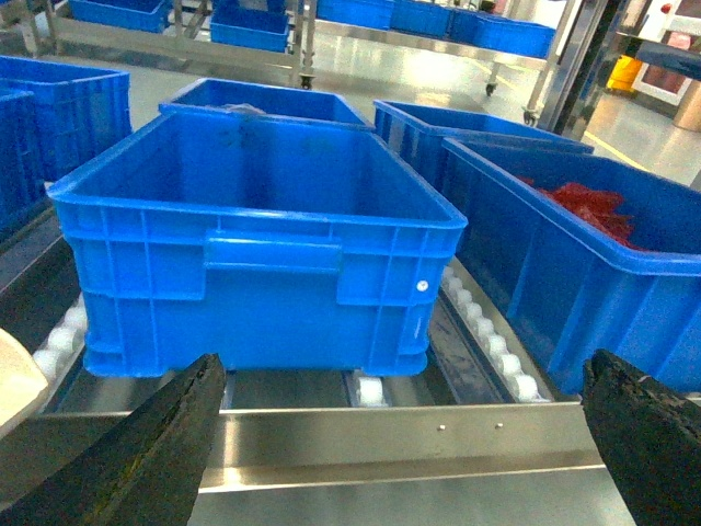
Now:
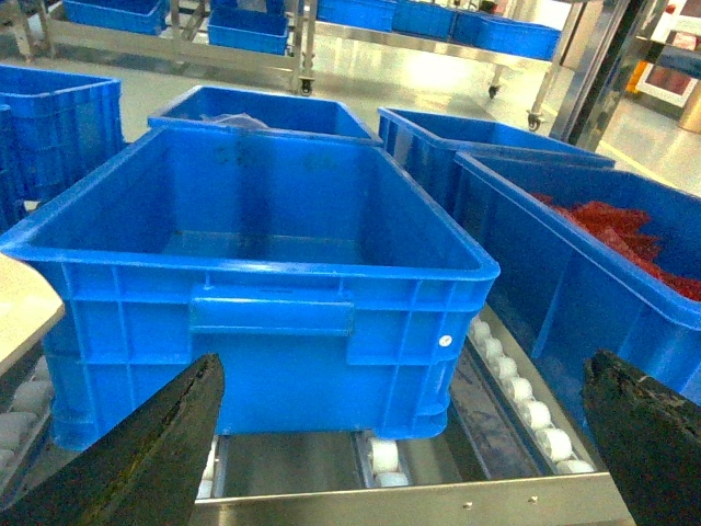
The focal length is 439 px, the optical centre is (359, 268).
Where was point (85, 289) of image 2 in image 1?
[118, 231]
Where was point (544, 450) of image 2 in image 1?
[513, 391]
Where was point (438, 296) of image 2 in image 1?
[415, 244]
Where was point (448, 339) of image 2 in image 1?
[424, 284]
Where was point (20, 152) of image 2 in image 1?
[41, 136]
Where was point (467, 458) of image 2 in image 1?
[442, 392]
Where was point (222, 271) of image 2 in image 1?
[232, 215]
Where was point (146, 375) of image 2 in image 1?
[165, 309]
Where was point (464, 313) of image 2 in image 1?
[438, 260]
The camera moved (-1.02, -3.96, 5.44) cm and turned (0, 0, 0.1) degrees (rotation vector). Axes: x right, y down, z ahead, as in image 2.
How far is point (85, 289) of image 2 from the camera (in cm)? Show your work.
Same point in image 1: (118, 231)
Lens distortion: small
With the camera's turn undone = (118, 231) rotated by (0, 0, -0.1) degrees = (118, 231)
Parallax in y = 231 − 289 = -58 px
Pixels from centre = 231 − 268 = -37 px
Depth = (focal length × move down − pixels from centre × move ahead) / parallax = (439 × (-3.96) − (-37) × 5.44) / (-58) = (-1738.44 − (-201.28)) / (-58) = -1537.16 / (-58) = 26.5 cm
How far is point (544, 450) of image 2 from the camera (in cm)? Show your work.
Same point in image 1: (513, 391)
Lens distortion: small
With the camera's turn undone = (513, 391) rotated by (0, 0, -0.1) degrees = (513, 391)
Parallax in y = 391 − 450 = -59 px
Pixels from centre = 391 − 268 = 123 px
Depth = (focal length × move down − pixels from centre × move ahead) / parallax = (439 × (-3.96) − 123 × 5.44) / (-59) = (-1738.44 − 669.12) / (-59) = -2407.56 / (-59) = 40.8 cm
